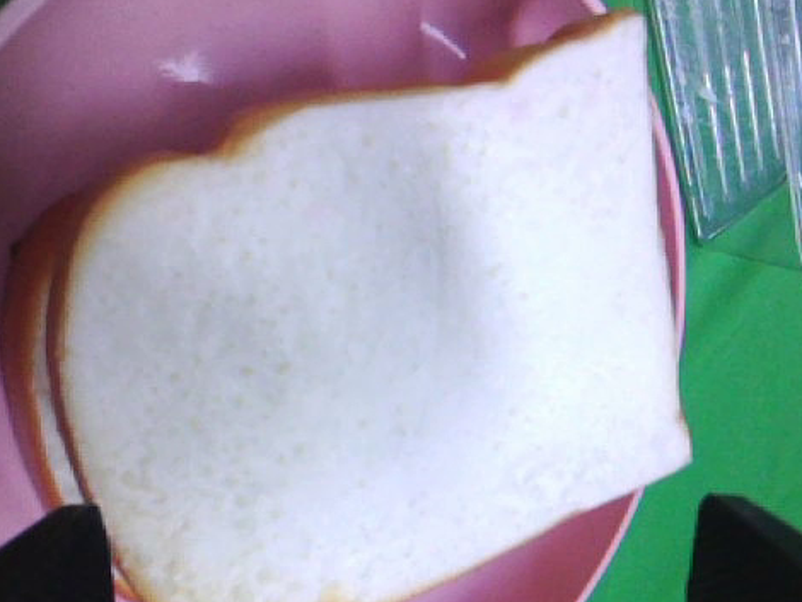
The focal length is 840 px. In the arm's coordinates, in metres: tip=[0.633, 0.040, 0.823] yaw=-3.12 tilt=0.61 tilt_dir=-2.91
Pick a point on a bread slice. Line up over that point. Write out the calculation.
Bread slice: pixel (362, 345)
Where the gripper would land: (270, 467)
Gap right in the image ≈ 0.017 m
Gap up in the image ≈ 0.021 m
Image right, in the arm's axes = (cos(yaw), sin(yaw)) = (cos(-3.12), sin(-3.12)) = (-1.000, -0.022)
Image up, in the arm's axes = (-sin(yaw), cos(yaw)) = (0.022, -1.000)
Move = gap right × image right + gap up × image up = 0.017 × (-1.000, -0.022) + 0.021 × (0.022, -1.000) = (-0.017, -0.021) m
Target = tip + move = (0.633, 0.040) + (-0.017, -0.021) = (0.616, 0.019) m
Length of the move = √((-0.017)² + (-0.021)²) = 0.027 m
Lined up before moving (within 0.02 m)? 0.027 ≥ 0.02, so no
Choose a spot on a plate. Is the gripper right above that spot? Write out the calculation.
Plate: pixel (104, 67)
Where the gripper would land: (270, 467)
Gap right in the image ≈ -0.014 m
Gap up in the image ≈ 0.069 m
Image right, in the arm's axes = (cos(yaw), sin(yaw)) = (cos(-3.12), sin(-3.12)) = (-1.000, -0.022)
Image up, in the arm's axes = (-sin(yaw), cos(yaw)) = (0.022, -1.000)
Move = gap right × image right + gap up × image up = -0.014 × (-1.000, -0.022) + 0.069 × (0.022, -1.000) = (0.016, -0.069) m
Target = tip + move = (0.633, 0.040) + (0.016, -0.069) = (0.649, -0.029) m
Length of the move = √(0.016² + (-0.069)²) = 0.071 m
Lined up (within 0.02 m)? 0.071 ≥ 0.02, so no
